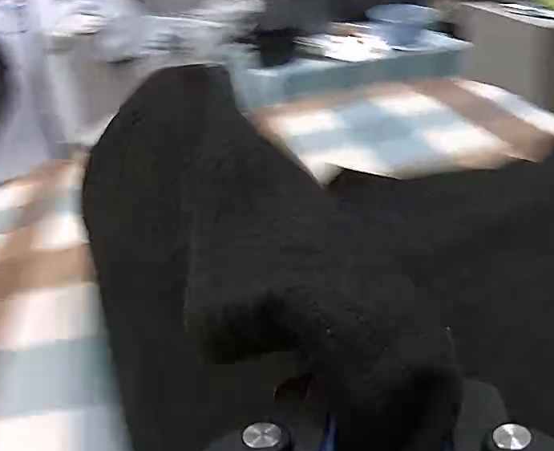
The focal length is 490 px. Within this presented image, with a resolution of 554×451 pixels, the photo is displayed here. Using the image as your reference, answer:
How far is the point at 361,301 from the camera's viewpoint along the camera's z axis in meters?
0.094

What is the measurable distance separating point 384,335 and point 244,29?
1.802 m

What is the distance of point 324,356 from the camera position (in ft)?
0.290

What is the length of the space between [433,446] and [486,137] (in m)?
0.455

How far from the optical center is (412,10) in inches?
52.91

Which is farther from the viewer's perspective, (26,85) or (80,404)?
(26,85)

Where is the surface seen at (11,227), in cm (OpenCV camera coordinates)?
(-29.3, 0.4, 48.1)

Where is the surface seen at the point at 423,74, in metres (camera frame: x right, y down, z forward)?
(0.409, -0.436, 1.314)

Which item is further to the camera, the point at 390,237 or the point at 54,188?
the point at 54,188

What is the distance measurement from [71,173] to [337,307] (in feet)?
1.846

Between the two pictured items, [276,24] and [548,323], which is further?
[276,24]

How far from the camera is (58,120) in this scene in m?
2.034

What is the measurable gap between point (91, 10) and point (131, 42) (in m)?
0.211

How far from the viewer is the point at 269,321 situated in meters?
0.097

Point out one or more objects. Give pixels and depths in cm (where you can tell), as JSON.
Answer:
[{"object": "black knitted garment", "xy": [242, 223]}, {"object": "checked tablecloth", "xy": [2, 320], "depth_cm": 34.3}]

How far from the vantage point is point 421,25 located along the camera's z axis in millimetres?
1299

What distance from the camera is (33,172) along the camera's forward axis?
23.97 inches

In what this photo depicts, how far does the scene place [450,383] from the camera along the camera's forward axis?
0.280 feet
